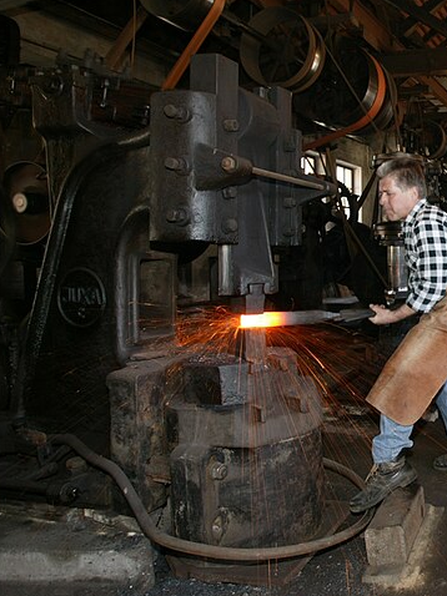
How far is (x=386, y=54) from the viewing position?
670 centimetres

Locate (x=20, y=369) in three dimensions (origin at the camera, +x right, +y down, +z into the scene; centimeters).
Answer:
(-82, 29, 262)

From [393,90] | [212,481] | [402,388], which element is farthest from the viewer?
[393,90]

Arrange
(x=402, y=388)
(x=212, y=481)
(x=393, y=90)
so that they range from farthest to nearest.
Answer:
(x=393, y=90)
(x=402, y=388)
(x=212, y=481)

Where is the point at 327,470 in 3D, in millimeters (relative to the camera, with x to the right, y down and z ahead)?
(501, 830, 3151)

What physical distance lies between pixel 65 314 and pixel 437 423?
260 centimetres

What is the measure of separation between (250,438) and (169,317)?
2.53 feet

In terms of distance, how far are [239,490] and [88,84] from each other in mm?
1644

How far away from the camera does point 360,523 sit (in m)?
2.30

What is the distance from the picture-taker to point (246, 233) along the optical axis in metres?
2.32

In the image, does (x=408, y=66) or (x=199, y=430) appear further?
(x=408, y=66)

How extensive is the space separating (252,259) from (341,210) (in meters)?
3.08

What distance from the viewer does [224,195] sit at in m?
2.13

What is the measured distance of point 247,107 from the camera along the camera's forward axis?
90.2 inches

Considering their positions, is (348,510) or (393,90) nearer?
(348,510)

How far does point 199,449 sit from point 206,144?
3.21ft

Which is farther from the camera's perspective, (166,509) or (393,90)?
(393,90)

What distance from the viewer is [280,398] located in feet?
7.52

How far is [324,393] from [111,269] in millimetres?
2730

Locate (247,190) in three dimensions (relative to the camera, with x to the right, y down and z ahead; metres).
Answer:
(0.09, -0.39, 2.32)

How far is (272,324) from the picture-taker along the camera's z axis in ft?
7.21

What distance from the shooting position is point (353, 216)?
6.14 m

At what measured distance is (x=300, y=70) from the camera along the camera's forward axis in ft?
17.7
